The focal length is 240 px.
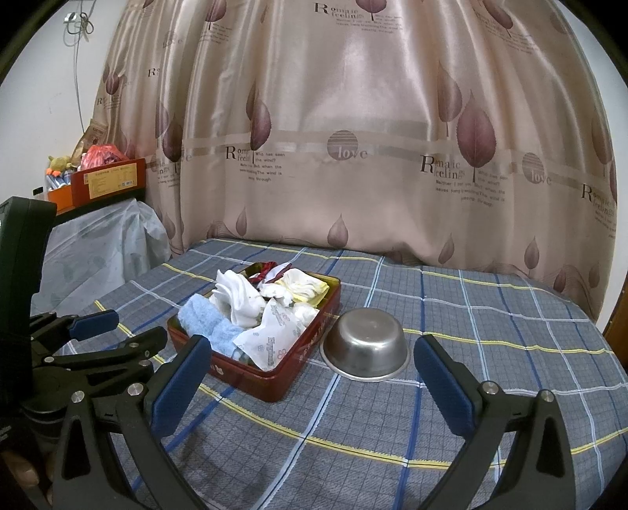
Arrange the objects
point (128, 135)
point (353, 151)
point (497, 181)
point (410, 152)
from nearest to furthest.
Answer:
point (497, 181), point (410, 152), point (353, 151), point (128, 135)

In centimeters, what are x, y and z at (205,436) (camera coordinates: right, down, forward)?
(-10.7, 17.0, 18.0)

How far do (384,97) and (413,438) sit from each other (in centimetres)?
62.5

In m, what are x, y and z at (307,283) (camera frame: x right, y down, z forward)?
(-0.009, 0.027, 0.381)

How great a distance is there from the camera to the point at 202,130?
1.905 ft

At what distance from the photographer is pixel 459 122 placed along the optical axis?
1.173 ft

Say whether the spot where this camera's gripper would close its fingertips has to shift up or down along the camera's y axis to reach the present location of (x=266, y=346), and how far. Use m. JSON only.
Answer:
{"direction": "down", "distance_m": 0.055}

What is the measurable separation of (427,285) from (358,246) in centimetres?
20.2

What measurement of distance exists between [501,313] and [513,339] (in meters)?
0.084

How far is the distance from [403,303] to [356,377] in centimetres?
20.4

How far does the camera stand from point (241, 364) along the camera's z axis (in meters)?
0.225

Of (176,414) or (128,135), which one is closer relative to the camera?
(176,414)

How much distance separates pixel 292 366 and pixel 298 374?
0.099 ft

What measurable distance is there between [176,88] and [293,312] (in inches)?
30.50

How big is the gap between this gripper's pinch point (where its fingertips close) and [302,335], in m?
0.150

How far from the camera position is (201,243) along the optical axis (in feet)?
2.438

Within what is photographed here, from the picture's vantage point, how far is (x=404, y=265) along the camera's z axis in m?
0.557

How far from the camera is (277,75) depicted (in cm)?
46.8

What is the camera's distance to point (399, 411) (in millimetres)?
218

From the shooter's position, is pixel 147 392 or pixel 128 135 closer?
pixel 147 392

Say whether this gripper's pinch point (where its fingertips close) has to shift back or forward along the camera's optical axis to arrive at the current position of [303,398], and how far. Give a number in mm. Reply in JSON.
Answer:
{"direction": "forward", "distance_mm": 113}

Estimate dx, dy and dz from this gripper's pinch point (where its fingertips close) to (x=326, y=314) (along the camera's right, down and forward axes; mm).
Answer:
(19, 32, 216)

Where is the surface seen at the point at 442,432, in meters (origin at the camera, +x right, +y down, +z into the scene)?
(0.138, 0.176, 0.184)

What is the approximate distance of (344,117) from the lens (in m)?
0.495

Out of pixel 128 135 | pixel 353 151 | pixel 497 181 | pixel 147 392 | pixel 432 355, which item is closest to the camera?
pixel 147 392

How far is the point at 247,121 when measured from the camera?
0.579m

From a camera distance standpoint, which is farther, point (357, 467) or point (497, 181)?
point (497, 181)
